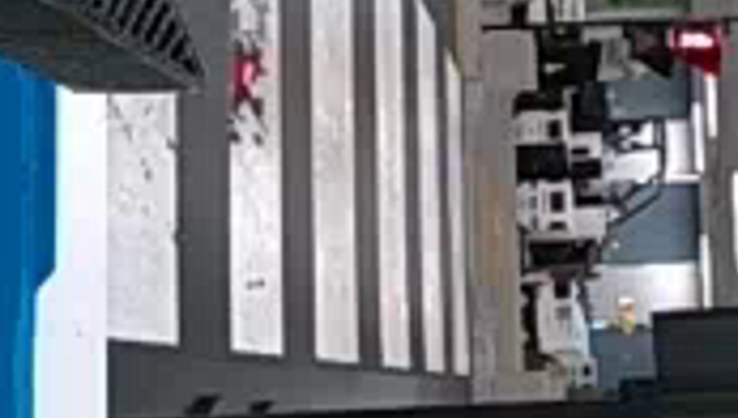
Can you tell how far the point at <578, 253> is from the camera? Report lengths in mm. Close to 7148 mm.
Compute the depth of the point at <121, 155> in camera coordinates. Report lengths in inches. 89.2 in or so.
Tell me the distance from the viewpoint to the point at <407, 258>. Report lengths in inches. It's roughly 193.2 in from the lens.
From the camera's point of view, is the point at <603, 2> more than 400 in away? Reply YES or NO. NO
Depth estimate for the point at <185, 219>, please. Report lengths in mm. 2544 mm, roughly.
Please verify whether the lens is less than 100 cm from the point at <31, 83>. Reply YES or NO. YES
